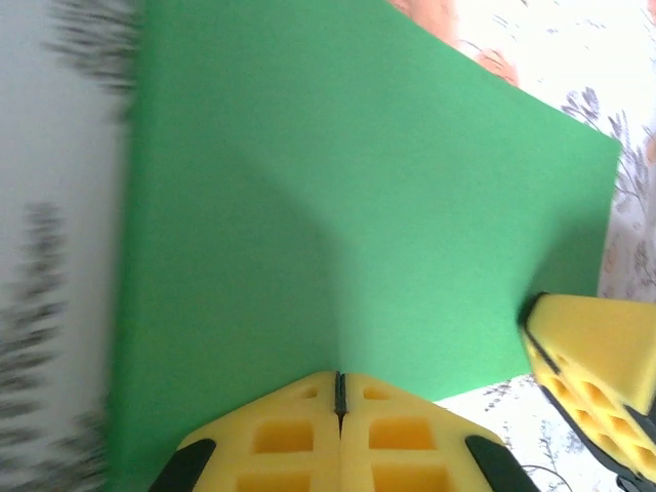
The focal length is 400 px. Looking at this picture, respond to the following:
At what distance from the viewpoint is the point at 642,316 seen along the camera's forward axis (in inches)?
4.72

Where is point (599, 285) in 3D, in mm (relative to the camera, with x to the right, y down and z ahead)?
(124, 18, 184)

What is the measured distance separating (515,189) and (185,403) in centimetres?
11.5

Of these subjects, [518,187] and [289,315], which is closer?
[289,315]

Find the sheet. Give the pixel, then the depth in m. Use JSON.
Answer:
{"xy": [338, 196], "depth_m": 0.089}

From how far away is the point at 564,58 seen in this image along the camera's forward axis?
0.452 ft

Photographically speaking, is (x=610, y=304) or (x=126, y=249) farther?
(x=610, y=304)

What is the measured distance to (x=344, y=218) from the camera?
0.091 metres

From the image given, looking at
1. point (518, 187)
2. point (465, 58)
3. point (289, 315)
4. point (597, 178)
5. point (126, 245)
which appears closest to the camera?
point (126, 245)

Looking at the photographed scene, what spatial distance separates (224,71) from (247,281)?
0.129 ft

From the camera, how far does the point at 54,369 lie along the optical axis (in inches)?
2.44

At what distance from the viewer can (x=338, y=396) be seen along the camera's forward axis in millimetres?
77

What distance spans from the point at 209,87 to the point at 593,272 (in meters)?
0.180

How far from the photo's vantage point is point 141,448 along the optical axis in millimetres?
72

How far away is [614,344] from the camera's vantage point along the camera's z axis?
0.120m

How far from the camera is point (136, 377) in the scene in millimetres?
70

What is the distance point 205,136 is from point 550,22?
0.124 m

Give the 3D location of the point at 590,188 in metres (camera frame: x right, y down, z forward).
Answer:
(0.108, -0.024, 0.164)
